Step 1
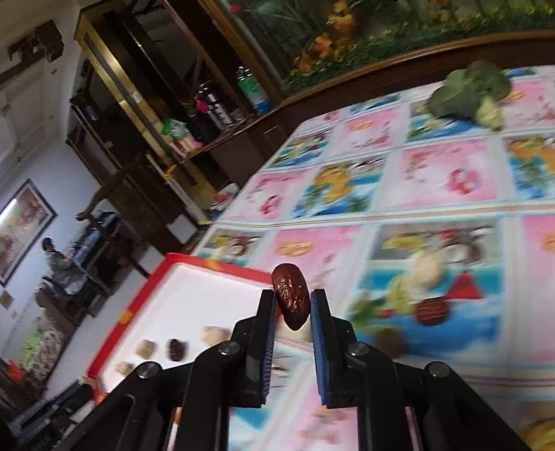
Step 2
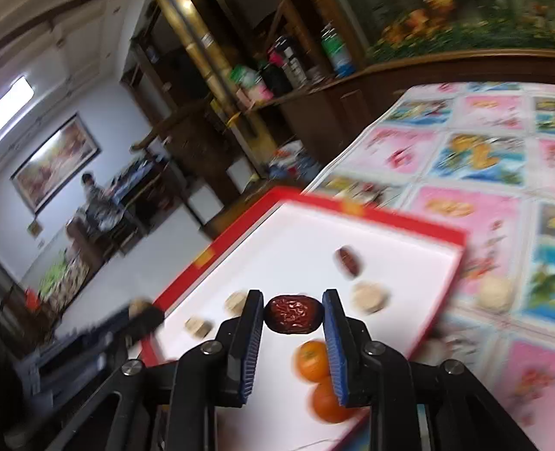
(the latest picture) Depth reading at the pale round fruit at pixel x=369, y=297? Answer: about 18.4 centimetres
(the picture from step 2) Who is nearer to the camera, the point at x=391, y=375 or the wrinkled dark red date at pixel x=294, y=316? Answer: the point at x=391, y=375
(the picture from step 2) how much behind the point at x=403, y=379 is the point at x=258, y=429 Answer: about 9.1 centimetres
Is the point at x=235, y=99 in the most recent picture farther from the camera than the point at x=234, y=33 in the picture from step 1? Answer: yep
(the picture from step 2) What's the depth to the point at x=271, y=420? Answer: about 15.2 centimetres
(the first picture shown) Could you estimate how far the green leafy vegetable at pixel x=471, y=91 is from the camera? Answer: about 24.4 centimetres
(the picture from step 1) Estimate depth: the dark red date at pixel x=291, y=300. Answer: about 11.4 centimetres
